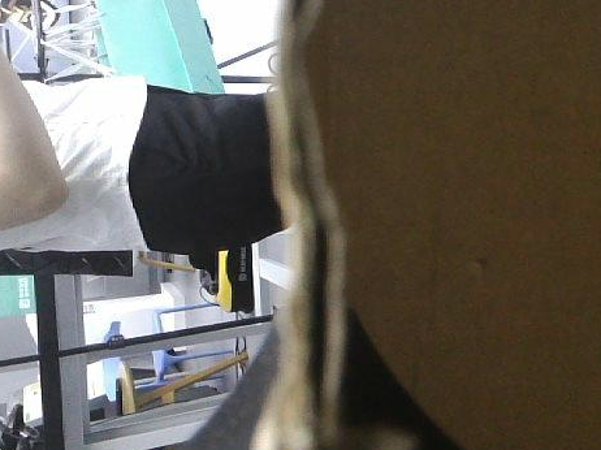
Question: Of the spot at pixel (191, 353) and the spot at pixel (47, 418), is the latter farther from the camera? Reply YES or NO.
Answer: NO

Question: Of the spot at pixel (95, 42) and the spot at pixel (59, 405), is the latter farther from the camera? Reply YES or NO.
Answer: NO

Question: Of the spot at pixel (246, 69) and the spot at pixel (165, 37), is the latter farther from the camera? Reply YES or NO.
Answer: NO

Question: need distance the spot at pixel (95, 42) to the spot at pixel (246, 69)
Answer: 0.87 m

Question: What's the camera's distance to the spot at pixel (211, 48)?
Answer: 2.23 m

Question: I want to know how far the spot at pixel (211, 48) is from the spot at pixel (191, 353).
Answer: 3.19 m

